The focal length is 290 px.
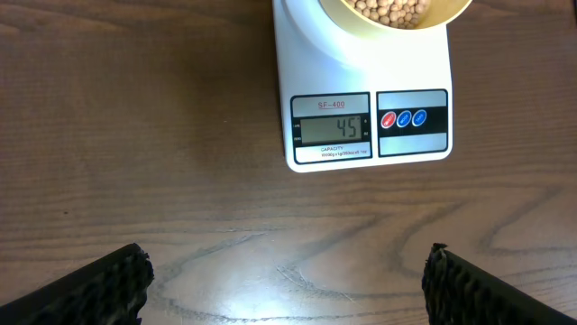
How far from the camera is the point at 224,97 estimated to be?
24.6 cm

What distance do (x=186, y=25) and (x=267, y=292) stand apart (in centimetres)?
23.5

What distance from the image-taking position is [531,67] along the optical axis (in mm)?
296

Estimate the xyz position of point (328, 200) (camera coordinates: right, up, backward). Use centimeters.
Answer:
(3.4, -3.3, -25.9)

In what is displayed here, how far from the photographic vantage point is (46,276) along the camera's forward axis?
0.726 ft

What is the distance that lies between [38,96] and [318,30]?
22.1 centimetres

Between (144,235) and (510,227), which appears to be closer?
(144,235)

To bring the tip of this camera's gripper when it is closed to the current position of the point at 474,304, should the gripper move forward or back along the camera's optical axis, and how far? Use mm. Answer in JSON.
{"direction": "back", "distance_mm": 20}

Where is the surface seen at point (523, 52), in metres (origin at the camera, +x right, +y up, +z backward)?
(0.237, 0.112, -0.295)

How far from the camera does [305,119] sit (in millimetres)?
237

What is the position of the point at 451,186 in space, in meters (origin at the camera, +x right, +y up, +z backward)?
(0.154, -0.023, -0.278)

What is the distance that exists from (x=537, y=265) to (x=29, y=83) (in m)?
0.485

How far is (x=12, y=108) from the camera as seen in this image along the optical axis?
0.220 m

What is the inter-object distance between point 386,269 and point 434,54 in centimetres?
19.5

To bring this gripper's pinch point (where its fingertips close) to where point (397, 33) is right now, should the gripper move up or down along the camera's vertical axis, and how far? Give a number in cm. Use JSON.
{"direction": "up", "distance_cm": 11.5}

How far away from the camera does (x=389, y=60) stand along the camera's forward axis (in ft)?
0.803

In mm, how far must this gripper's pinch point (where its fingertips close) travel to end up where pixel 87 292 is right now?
54

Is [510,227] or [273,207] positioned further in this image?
[510,227]

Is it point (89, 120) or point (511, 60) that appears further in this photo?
point (511, 60)

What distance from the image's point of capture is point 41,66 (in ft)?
0.735

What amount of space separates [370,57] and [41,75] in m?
0.259

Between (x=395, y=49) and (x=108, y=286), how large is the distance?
251 mm

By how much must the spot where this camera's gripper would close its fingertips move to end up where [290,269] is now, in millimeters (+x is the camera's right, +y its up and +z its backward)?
(1, -58, -157)

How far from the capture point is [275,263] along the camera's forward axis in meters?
0.250

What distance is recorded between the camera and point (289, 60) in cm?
23.2
